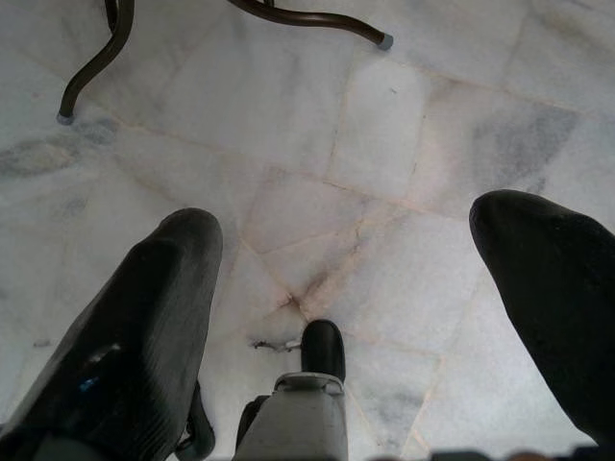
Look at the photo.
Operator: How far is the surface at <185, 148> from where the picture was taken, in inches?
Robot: 28.5 in
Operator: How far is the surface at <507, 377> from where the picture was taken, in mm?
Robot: 626 mm
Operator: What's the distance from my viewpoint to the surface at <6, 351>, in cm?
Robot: 70.2 cm
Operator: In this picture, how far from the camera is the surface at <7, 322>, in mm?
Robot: 708 mm
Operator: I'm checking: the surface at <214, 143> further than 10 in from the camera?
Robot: yep
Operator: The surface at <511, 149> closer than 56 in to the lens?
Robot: yep
